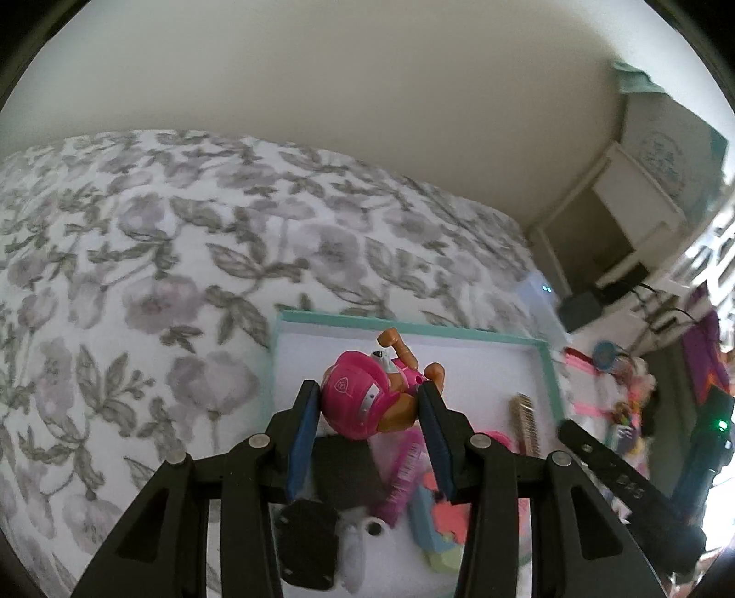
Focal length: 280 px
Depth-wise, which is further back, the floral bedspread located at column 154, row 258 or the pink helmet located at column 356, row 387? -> The floral bedspread
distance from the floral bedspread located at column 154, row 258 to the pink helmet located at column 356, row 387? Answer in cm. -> Roughly 21.9 centimetres
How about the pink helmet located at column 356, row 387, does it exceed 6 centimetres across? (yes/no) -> No
